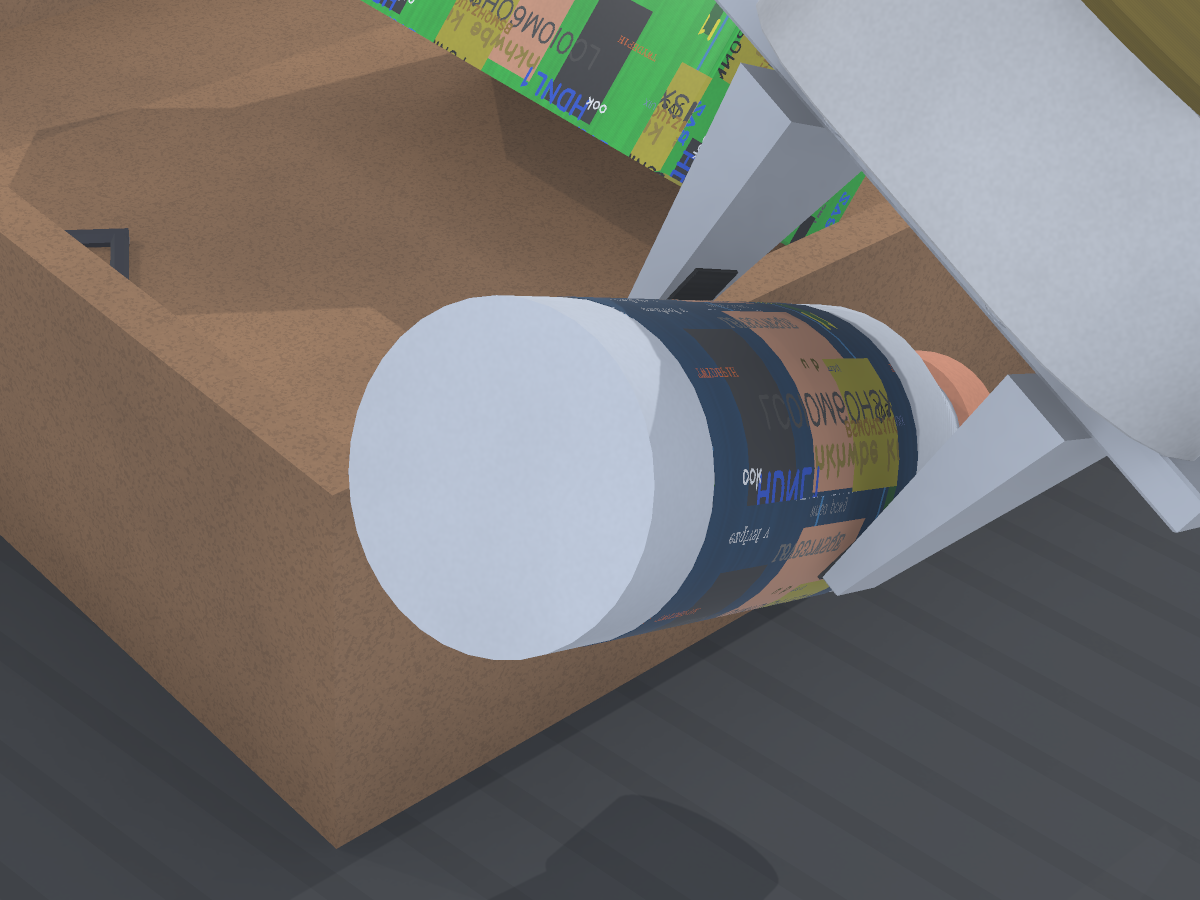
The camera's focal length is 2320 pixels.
The distance between the lens and the point at x=496, y=521 is 28.3 cm.
The distance between the lens and the bottle at x=632, y=461 is 27.3 cm.
The distance between the lens and the point at x=23, y=475 is 43.3 cm.
The distance between the lens and the point at x=349, y=521 is 35.2 cm.
The distance between the lens and the point at x=655, y=570 is 27.8 cm.
The distance between the lens and the point at x=803, y=231 is 53.7 cm.
